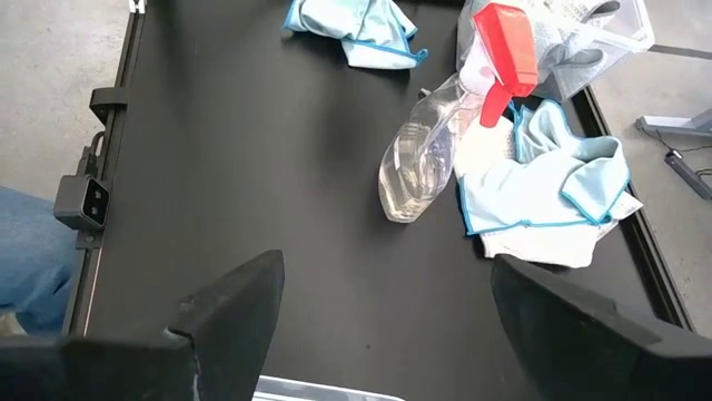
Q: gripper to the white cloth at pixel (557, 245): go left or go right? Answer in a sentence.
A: The white cloth at pixel (557, 245) lies to the gripper's right.
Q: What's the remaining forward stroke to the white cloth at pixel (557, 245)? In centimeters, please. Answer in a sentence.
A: The approach-axis offset between the TCP and the white cloth at pixel (557, 245) is 33.1 centimeters.
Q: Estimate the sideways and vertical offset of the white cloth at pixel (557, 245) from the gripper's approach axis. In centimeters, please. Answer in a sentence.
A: Aligning the claw with the white cloth at pixel (557, 245) in gripper coordinates takes 25.5 centimeters to the right and 16.5 centimeters down.
